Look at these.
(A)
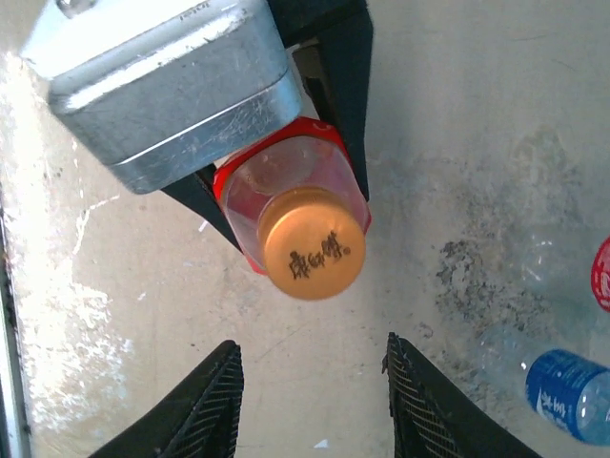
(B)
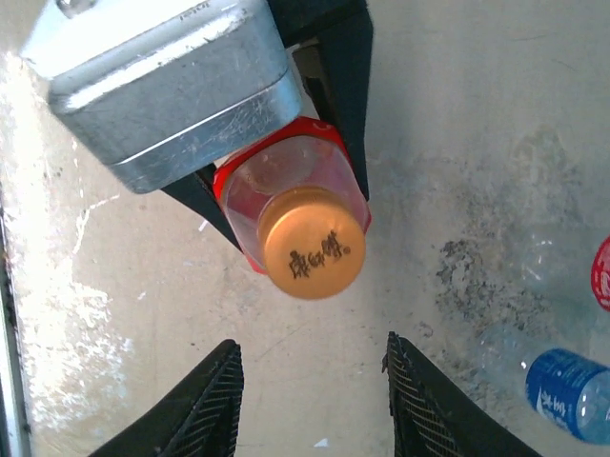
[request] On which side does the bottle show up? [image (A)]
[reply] Right
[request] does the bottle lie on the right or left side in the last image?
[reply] Right
